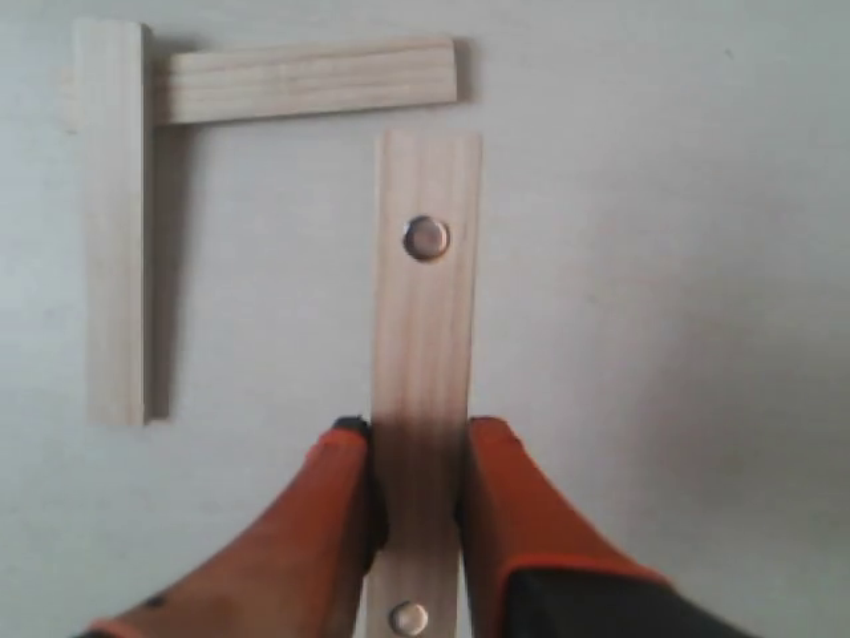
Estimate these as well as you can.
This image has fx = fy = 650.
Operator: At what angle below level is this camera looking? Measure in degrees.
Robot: 83
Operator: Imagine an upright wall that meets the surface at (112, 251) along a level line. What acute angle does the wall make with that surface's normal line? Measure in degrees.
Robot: 51
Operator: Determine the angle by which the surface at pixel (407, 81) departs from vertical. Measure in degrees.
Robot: 78
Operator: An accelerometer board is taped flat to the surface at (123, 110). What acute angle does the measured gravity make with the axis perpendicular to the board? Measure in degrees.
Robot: 6
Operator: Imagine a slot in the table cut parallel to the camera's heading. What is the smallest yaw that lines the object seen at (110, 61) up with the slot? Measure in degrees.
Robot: 1
